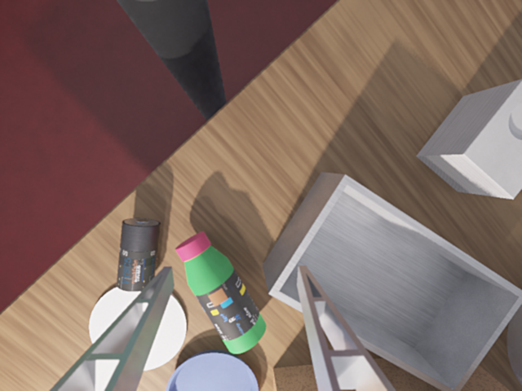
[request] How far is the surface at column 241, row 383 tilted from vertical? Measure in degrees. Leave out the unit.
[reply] 90
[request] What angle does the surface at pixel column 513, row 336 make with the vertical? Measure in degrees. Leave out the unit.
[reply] 9
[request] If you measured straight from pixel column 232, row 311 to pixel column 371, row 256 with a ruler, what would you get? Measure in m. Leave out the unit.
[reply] 0.153
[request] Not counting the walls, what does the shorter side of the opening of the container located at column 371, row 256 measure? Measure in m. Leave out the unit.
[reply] 0.103
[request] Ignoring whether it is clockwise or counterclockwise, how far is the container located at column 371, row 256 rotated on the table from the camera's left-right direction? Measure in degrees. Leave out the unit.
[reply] 32
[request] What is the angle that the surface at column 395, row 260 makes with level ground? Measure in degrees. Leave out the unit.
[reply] 0
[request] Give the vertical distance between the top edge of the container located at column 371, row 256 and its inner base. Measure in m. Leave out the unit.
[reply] 0.057
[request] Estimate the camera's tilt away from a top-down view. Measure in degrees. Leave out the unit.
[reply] 8
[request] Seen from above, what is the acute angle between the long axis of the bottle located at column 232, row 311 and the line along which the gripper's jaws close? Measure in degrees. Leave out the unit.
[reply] 61
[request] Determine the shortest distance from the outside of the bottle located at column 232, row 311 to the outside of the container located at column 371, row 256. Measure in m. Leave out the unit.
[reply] 0.023
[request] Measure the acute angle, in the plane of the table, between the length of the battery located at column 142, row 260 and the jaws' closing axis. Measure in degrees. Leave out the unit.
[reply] 82
